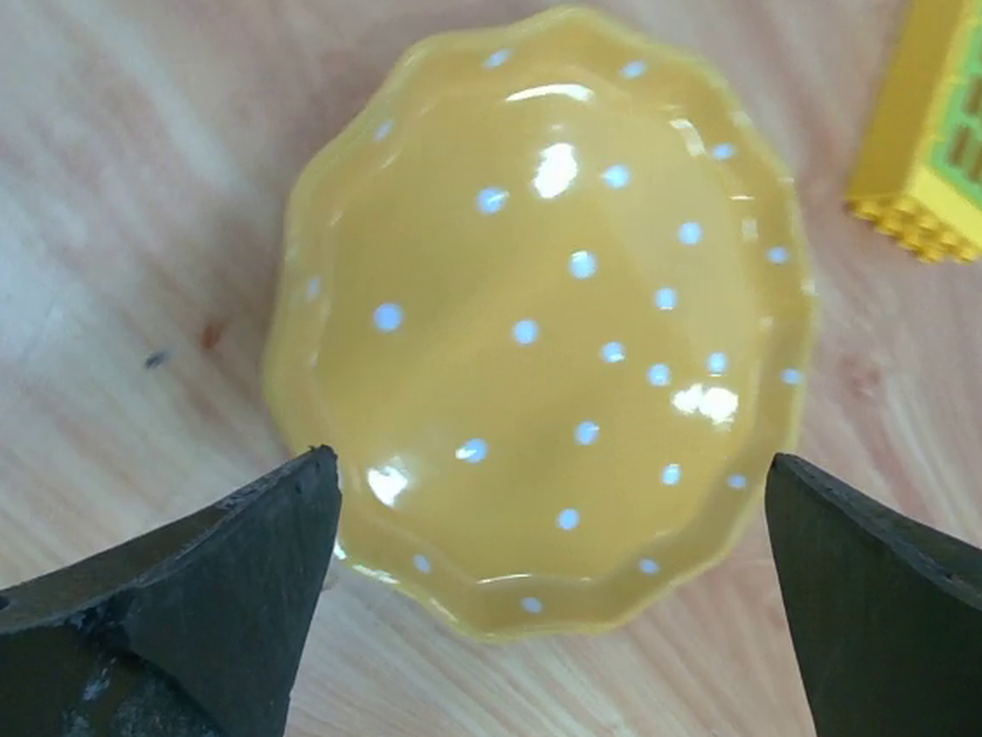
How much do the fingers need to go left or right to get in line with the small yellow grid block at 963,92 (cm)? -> right 16.1 cm
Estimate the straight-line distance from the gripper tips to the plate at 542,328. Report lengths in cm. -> 9.9 cm
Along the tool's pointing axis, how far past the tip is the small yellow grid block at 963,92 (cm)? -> 19.3 cm
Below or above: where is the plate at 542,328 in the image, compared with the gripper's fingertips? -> above
